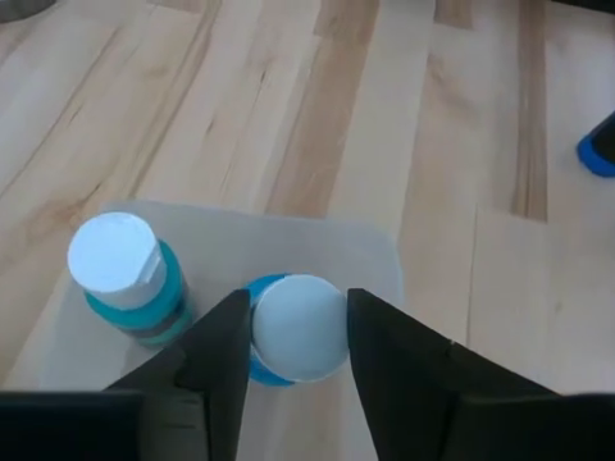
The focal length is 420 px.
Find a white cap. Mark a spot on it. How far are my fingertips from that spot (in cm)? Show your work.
Where the fingertips would meet: at (305, 306), depth ~ 11.0 cm
White cap: at (117, 264), depth ~ 12.1 cm
Ahead = object depth - fingertip depth = 12.1 - 11.0 = 1.1 cm
Right of the fingertips ~ -5.4 cm
Down from the fingertips ~ -1.0 cm
Straight-line distance = sqrt(ahead**2 + right**2 + down**2) = sqrt(1.1**2 + (-5.4)**2 + (-1.0)**2) = 5.6 cm
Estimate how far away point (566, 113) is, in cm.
28.9
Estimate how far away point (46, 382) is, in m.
0.202
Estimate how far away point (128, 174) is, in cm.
25.5
